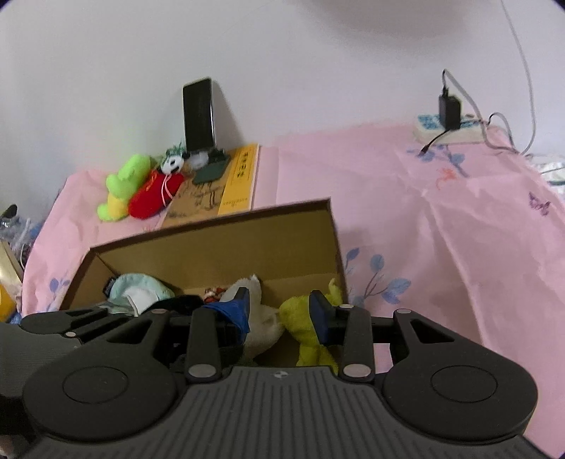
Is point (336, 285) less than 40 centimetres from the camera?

yes

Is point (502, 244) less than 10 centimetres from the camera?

no

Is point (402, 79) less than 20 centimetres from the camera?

no

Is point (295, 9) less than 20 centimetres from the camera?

no

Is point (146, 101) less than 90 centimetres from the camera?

yes

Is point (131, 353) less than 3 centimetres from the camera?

no

